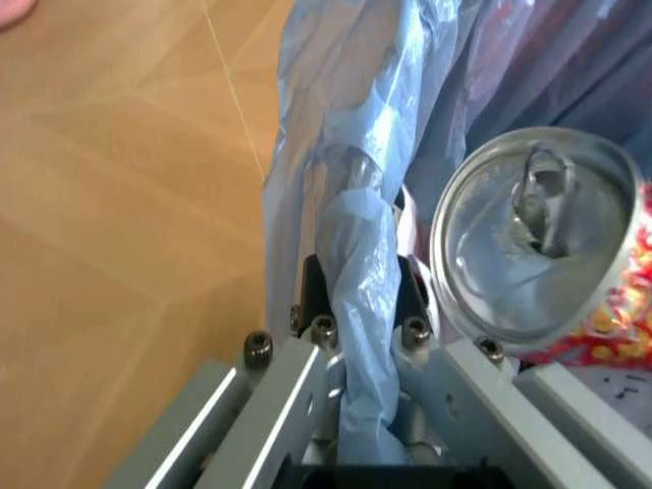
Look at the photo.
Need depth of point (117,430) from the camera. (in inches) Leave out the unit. 16.5
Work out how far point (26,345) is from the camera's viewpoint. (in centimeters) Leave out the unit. 44.7
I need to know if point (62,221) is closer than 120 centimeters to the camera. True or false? True
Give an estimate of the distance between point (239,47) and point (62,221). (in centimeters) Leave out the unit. 47.3
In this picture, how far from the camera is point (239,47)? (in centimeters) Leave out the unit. 79.1
